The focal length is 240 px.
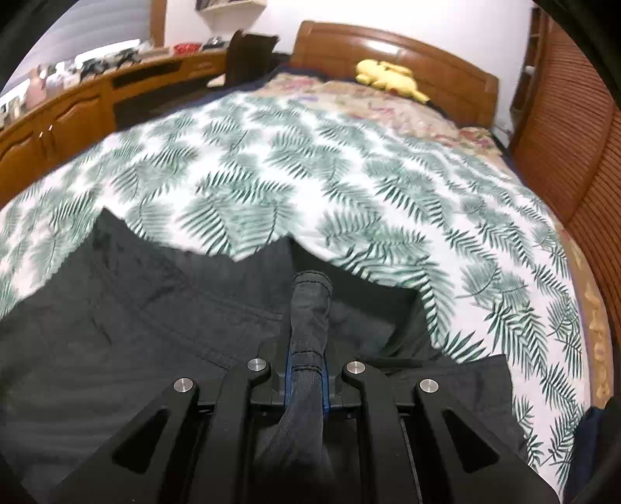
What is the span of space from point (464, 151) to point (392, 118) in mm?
359

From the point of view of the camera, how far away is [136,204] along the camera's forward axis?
0.918 ft

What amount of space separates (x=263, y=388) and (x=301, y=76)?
1586mm

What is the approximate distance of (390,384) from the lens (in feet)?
0.216

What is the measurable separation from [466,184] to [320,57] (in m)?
1.426

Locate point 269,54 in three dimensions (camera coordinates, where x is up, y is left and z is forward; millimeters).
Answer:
(1228, 205, 1046)

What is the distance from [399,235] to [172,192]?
13.02 inches

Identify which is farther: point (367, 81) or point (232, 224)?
point (367, 81)

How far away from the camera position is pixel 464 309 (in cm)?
23.0

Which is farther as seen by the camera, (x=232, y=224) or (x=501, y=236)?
(x=501, y=236)

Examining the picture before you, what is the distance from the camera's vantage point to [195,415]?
0.182 ft

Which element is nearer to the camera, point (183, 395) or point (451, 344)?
point (183, 395)

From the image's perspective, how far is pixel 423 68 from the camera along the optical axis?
1.025 metres

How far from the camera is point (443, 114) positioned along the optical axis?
1049 millimetres

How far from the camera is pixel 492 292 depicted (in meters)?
0.246

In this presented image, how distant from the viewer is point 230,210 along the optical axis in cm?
29.7

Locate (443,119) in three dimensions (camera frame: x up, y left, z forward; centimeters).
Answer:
(77.9, -78.7, 100.9)
